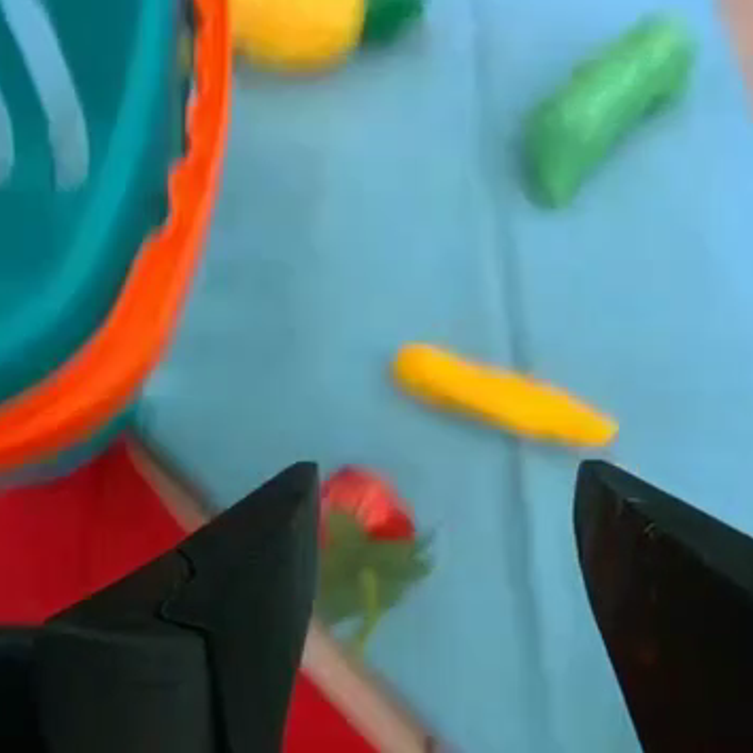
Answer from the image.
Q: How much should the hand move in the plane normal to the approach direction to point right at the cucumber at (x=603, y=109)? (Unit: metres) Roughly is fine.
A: 0.07 metres to the right, 0.06 metres up.
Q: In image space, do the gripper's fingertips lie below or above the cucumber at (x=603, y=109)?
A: Below.
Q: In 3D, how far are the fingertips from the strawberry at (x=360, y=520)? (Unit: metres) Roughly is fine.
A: 0.06 metres.
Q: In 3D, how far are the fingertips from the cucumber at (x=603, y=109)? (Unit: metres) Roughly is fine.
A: 0.18 metres.
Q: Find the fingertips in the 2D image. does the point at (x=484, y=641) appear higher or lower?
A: Lower.
